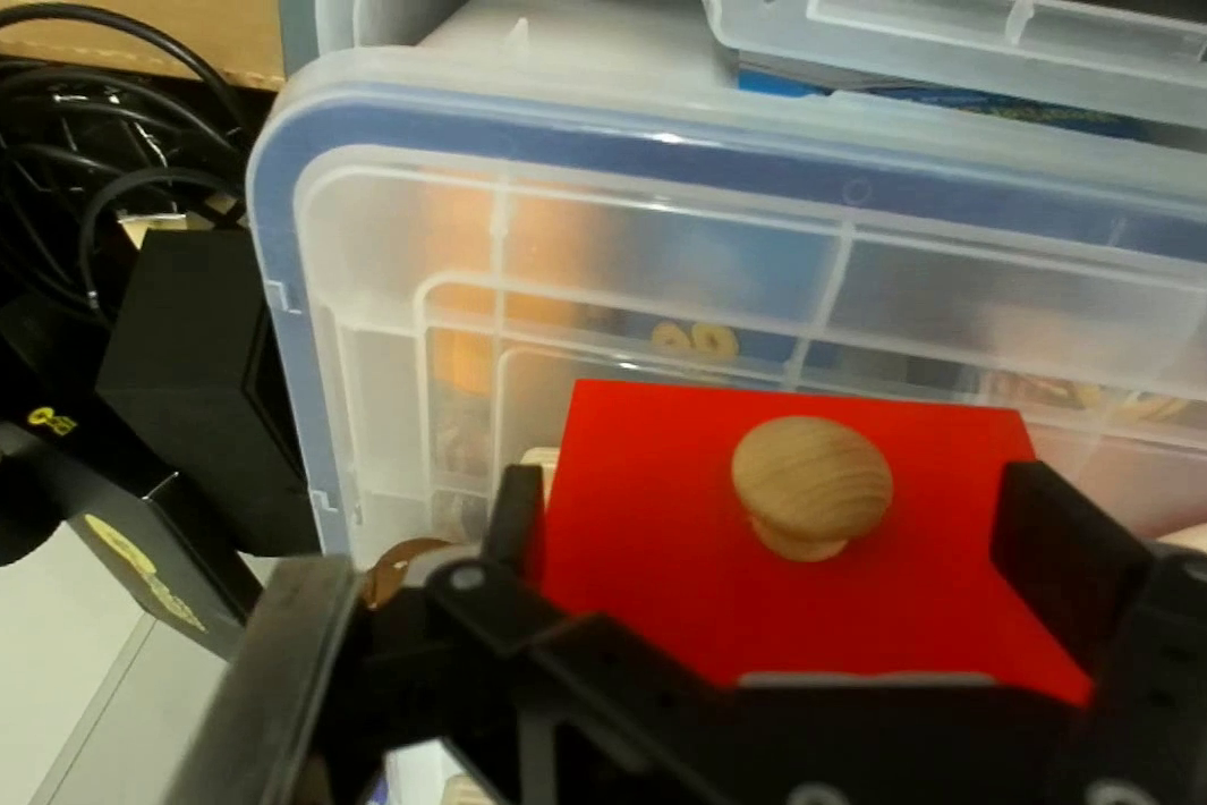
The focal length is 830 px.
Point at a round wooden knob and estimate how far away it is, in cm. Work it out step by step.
Pixel: (809, 472)
Edge pixels: (783, 417), (844, 547)
Span in the image = √((844 - 783)² + (547 - 417)²) = 144 px
Real span ≈ 3.0 cm
Distance from the camera = focal length · real span / span in the image = 830 · 3.0 / 144 = 17.3 cm
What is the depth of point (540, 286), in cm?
21.7
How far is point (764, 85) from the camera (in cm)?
23.8
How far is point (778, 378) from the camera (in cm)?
23.1
